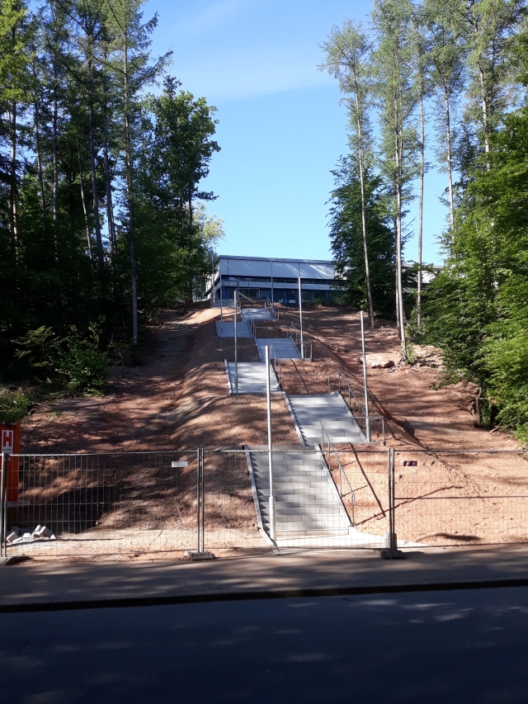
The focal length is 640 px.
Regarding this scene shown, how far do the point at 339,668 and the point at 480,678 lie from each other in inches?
42.3

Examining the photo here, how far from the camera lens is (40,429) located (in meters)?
20.1

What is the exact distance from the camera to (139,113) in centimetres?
3494

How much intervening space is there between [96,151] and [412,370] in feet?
79.9

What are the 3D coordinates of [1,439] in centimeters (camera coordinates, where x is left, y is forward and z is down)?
(530, 1291, 176)

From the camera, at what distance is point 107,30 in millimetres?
33625

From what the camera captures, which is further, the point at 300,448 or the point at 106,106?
the point at 106,106

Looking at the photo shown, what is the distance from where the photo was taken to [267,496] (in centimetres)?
1533

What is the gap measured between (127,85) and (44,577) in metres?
29.6

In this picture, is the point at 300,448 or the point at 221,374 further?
the point at 221,374

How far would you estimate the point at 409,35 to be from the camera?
118 ft

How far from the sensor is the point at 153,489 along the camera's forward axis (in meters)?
16.7

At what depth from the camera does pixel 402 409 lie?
27.2 meters

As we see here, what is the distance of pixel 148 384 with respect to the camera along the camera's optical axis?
27.9 meters

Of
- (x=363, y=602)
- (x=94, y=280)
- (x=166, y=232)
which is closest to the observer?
(x=363, y=602)

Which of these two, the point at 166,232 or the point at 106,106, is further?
the point at 166,232

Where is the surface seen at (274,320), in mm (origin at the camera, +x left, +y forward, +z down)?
(-592, 36719, -1799)

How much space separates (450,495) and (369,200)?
38.4 metres

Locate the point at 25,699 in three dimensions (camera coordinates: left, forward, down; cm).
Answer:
(172, 460, 250)

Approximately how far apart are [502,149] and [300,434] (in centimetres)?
1074

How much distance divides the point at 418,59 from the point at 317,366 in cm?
2024

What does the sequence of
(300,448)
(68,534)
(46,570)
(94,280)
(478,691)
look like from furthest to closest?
(94,280)
(300,448)
(68,534)
(46,570)
(478,691)

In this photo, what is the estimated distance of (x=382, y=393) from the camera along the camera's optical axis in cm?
2933
